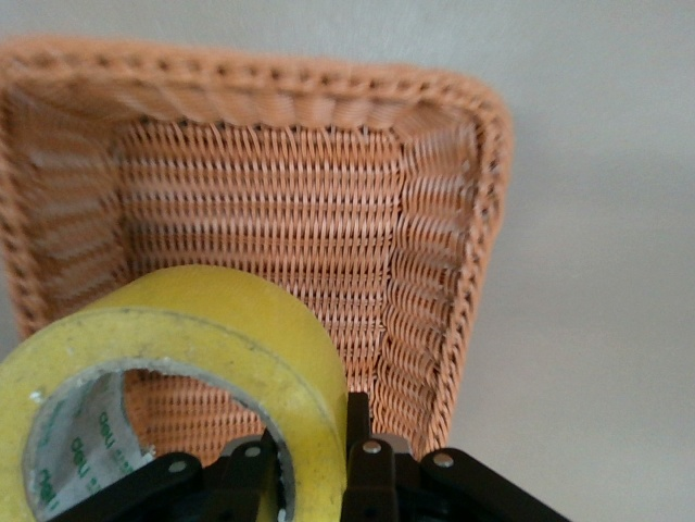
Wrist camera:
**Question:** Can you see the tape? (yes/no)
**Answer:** Yes.

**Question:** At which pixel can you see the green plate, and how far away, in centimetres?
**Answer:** I don't see any green plate in this image.

